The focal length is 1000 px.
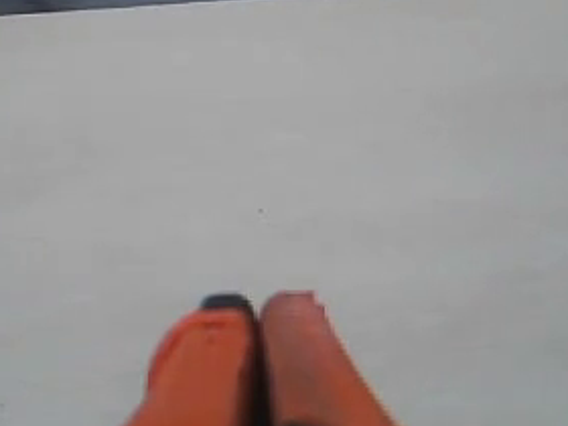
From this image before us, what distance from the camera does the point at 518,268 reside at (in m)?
0.443

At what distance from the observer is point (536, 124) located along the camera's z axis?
1.789ft

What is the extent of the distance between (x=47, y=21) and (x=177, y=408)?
0.609 metres

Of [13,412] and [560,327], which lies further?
[560,327]

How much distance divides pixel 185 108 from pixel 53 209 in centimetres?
11.4

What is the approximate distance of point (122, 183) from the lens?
499mm

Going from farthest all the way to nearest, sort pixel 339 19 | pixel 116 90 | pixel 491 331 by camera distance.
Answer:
pixel 339 19, pixel 116 90, pixel 491 331

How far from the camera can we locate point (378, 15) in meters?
0.669

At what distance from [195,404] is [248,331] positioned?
0.63 inches

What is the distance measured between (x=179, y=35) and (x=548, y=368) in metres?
0.348

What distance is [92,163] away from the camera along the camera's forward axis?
515mm

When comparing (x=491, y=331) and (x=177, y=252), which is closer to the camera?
(x=491, y=331)

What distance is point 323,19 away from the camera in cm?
66.3

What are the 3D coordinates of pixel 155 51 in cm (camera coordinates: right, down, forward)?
(-8.2, -10.2, 62.3)

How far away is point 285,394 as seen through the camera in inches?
3.70

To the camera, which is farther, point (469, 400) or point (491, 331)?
point (491, 331)

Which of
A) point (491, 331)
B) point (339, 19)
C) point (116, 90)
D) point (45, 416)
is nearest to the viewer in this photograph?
point (45, 416)

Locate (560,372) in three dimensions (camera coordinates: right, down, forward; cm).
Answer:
(10.4, 5.9, 39.2)

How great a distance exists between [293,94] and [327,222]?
129mm

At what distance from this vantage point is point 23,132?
1.774 feet

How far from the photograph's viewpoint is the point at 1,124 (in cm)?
54.7

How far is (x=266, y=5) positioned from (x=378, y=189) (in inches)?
9.36

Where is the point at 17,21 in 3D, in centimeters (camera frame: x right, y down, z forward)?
(-18.1, -12.9, 66.2)
